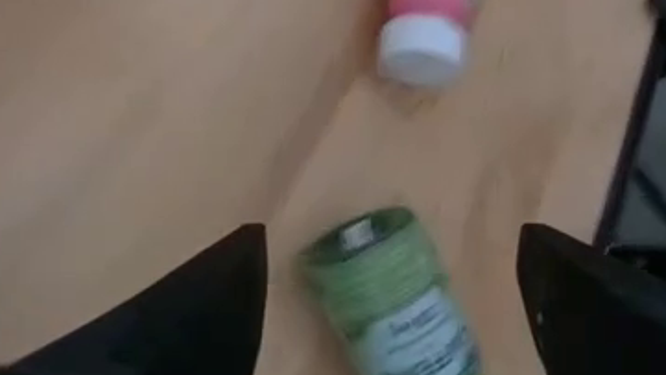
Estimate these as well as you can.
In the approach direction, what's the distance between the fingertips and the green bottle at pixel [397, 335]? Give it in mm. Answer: ~88 millimetres
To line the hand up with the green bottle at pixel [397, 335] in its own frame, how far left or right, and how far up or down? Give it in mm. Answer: 9 millimetres right, 85 millimetres down
